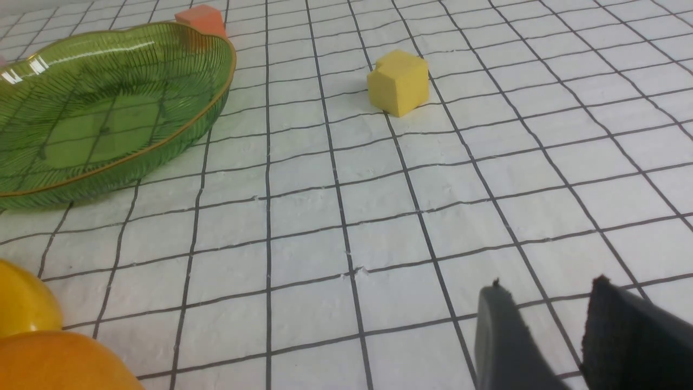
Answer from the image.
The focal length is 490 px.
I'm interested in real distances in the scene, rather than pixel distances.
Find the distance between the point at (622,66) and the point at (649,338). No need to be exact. 393 mm
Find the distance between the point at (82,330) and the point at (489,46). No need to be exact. 405 mm
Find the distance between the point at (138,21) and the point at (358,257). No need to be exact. 482 mm
